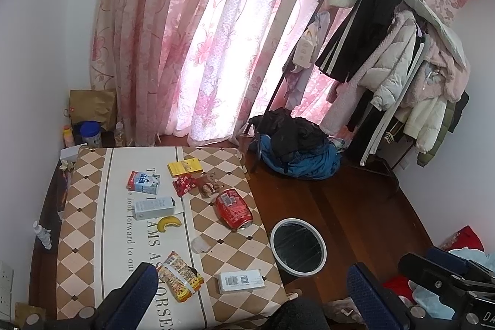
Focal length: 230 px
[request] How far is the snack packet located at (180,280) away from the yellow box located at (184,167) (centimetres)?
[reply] 36.0
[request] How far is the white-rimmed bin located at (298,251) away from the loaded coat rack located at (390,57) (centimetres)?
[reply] 109.8
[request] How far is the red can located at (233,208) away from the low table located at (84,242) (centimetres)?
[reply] 39.7
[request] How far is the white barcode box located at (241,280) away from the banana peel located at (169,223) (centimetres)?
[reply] 22.6
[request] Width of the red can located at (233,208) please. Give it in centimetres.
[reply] 8.1
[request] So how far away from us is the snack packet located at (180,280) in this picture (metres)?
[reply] 0.436
